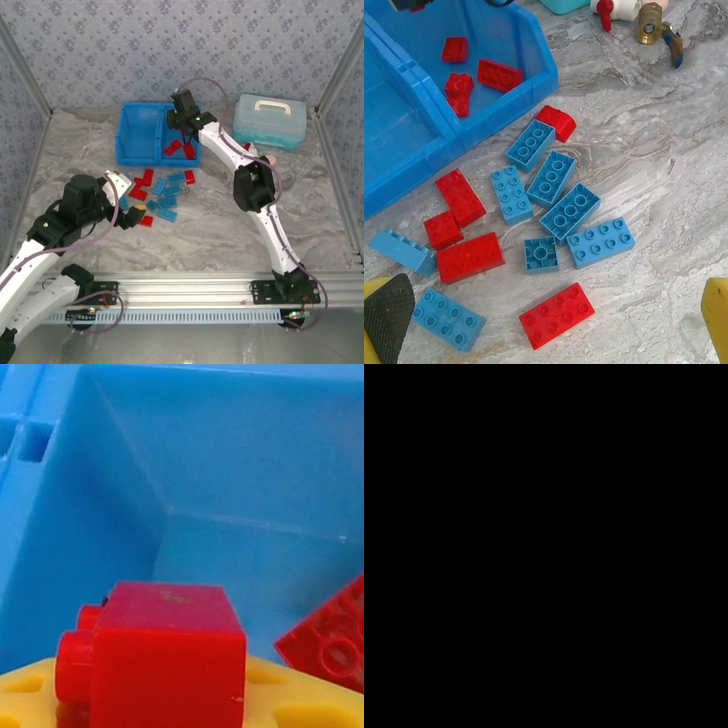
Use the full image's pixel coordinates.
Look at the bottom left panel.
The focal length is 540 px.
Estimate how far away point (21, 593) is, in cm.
13.1
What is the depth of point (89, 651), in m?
0.070
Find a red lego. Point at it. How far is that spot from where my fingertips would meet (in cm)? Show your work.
Where the fingertips would meet: at (144, 681), depth ≈ 9.3 cm
Red lego: at (157, 684), depth ≈ 6.3 cm
Ahead = object depth − fingertip depth = 6.3 − 9.3 = -3.0 cm
Right of the fingertips ≈ 0.1 cm
Down from the fingertips ≈ -1.1 cm
Straight-line distance = √(ahead² + right² + down²) = √((-3.0)² + 0.1² + (-1.1)²) = 3.2 cm
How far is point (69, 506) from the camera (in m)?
0.149
